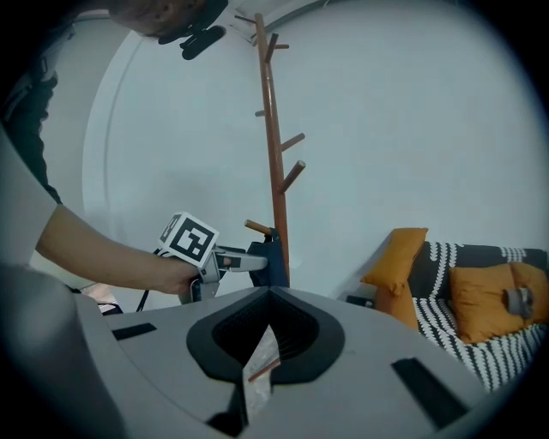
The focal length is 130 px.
**What distance separates point (259, 267) from the camera?
Options: 52.8 centimetres | 14.2 centimetres | 7.4 centimetres | 27.4 centimetres**
27.4 centimetres

**does point (371, 159) exceed 73 centimetres in distance from the camera
Options: No | Yes**
No

**How far is point (186, 185) from where the picture was taken?
Options: 14.4 centimetres | 25.3 centimetres | 44.6 centimetres**
44.6 centimetres

**Is point (221, 123) more remote from the camera than point (176, 178)?
Options: No | Yes**
Yes

**Is point (199, 169) out past 30 centimetres from the camera?
Options: Yes | No**
Yes

